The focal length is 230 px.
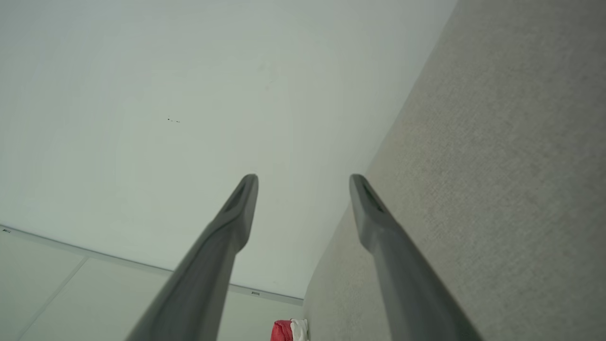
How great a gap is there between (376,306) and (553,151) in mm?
244

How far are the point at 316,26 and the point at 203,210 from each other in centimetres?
69.8

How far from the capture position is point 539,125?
15.3 cm

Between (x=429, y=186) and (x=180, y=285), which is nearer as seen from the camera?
(x=180, y=285)

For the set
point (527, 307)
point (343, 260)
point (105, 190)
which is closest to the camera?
point (527, 307)

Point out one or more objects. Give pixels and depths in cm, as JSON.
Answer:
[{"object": "garment", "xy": [284, 330], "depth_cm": 56.2}]

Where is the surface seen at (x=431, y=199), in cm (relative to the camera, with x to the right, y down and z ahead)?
(13.6, 3.3, 24.1)

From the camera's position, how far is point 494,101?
0.640 ft

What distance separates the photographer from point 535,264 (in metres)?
0.14

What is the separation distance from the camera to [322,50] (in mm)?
513

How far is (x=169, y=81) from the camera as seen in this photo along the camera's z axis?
58.9cm

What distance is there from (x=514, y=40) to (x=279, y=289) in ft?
3.83

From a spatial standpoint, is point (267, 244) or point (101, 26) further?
point (267, 244)

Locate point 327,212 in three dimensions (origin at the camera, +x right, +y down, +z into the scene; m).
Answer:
(0.087, 0.151, 0.780)

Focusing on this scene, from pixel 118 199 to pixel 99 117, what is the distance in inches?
13.31

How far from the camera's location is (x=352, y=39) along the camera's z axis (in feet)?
1.62

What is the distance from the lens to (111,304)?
825mm

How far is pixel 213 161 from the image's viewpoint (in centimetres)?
71.4
